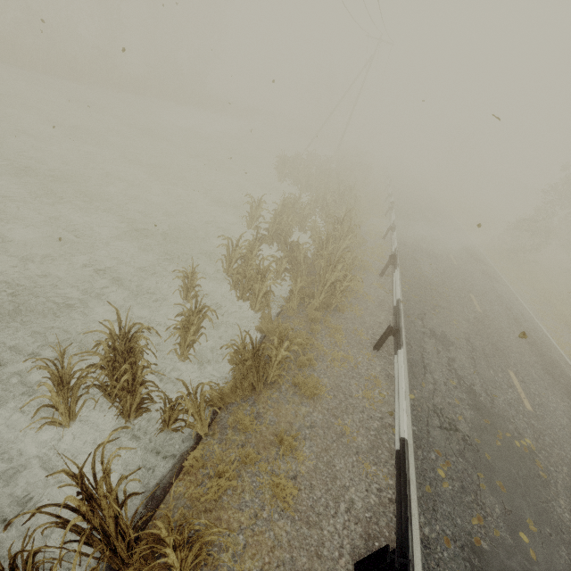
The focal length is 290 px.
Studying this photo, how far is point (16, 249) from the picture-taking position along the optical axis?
7.52 meters

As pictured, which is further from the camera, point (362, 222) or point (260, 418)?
point (362, 222)

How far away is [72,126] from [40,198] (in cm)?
974

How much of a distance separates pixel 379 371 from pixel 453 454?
2.26 metres

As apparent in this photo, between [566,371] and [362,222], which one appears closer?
[566,371]

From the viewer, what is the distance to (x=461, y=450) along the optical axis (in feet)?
20.0

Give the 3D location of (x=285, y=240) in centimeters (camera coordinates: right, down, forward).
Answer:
(-2, -157, 998)

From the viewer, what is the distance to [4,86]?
58.4 feet

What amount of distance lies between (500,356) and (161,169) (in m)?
17.7

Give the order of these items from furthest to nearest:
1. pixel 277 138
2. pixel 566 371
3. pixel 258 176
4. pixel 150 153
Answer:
1. pixel 277 138
2. pixel 258 176
3. pixel 150 153
4. pixel 566 371

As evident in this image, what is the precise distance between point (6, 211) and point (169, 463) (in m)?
9.18

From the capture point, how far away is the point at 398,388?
19.9 feet

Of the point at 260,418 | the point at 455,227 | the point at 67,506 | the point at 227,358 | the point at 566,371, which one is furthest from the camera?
the point at 455,227

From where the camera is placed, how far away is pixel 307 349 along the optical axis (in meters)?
7.02

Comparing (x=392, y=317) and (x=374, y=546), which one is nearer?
(x=374, y=546)

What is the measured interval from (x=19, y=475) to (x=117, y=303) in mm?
3873

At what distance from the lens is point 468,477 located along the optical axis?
5.61 meters

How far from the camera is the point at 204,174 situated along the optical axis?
1741cm

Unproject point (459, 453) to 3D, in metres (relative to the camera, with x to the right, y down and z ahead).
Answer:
(3.67, 3.54, 6.00)

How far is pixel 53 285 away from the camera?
6969 millimetres

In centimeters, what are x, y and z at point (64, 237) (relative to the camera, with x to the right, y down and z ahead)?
(-660, -143, 854)

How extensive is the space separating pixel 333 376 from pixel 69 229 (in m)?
9.05
